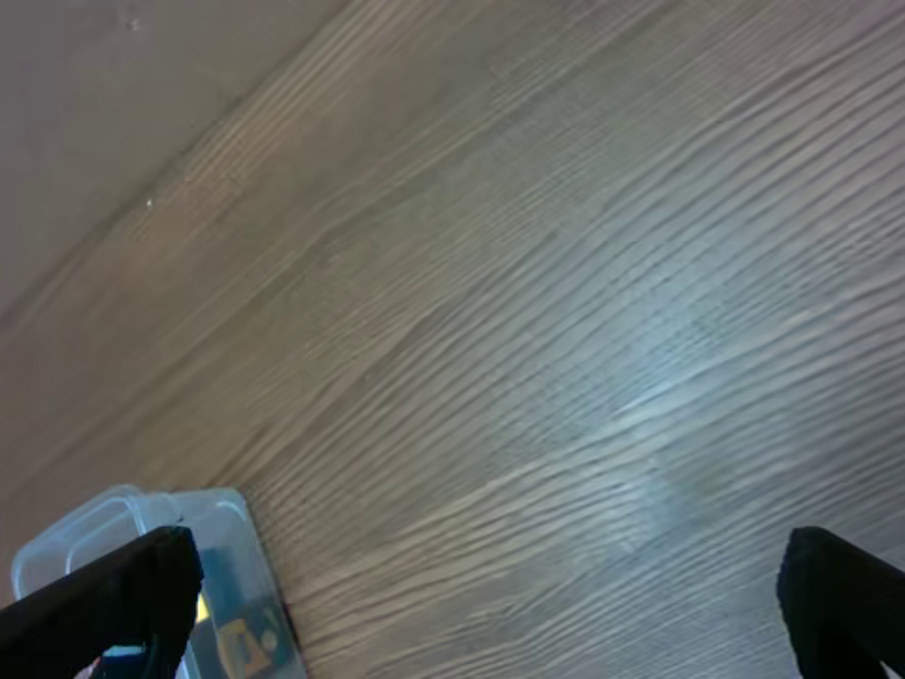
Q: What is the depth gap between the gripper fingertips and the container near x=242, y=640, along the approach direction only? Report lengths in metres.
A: About 0.210 metres.
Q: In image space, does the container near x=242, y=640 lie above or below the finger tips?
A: The container near x=242, y=640 appears below the finger tips in the shot.
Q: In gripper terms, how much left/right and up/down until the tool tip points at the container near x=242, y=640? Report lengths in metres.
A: Move 0.160 metres left and 0.279 metres down.
